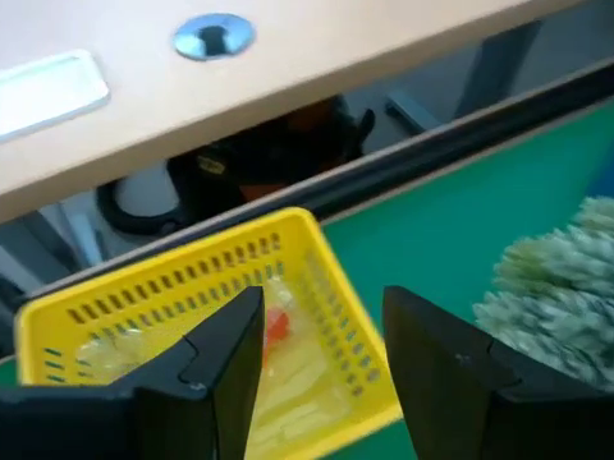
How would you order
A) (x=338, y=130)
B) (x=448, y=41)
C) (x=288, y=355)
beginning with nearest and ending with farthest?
(x=288, y=355) < (x=448, y=41) < (x=338, y=130)

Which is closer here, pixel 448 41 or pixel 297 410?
pixel 297 410

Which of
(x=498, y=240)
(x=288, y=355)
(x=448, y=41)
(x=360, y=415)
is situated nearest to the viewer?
(x=360, y=415)

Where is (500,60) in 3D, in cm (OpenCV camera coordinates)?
(47.0, -41.4, 105.2)

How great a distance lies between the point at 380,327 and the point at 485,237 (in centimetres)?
9.9

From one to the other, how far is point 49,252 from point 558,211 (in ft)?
2.60

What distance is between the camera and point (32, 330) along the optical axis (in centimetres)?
18.4

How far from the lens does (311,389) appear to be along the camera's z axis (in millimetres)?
220

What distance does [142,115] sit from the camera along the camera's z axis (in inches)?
12.48

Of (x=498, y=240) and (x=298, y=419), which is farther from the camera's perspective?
(x=498, y=240)

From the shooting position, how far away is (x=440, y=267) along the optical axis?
0.27m

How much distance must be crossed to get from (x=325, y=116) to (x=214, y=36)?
1.714ft

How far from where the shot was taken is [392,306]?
0.318 feet

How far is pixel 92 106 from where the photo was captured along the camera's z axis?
321 millimetres

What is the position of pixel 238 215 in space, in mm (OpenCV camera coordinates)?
(-47, -10, 276)

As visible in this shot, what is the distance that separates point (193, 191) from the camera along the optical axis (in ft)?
2.70

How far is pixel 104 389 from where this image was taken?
3.5 cm

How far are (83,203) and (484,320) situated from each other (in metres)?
1.39

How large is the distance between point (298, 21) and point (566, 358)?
0.36m

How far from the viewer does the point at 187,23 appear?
0.39 meters

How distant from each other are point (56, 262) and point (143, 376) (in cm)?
84.2

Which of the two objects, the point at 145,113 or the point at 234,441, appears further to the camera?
the point at 145,113

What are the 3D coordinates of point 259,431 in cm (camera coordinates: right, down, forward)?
(-2.5, 10.3, 20.8)
